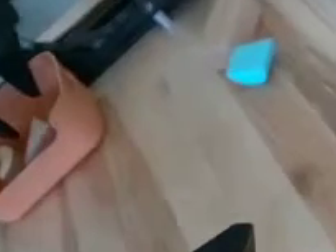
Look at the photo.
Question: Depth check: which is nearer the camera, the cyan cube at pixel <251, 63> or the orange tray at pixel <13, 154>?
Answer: cyan cube

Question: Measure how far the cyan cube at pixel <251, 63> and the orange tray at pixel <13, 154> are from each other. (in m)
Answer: 0.260

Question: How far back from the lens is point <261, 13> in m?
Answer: 0.468

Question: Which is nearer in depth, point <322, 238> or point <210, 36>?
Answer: point <322, 238>

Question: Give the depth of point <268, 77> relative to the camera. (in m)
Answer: 0.418

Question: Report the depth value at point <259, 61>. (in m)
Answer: 0.411

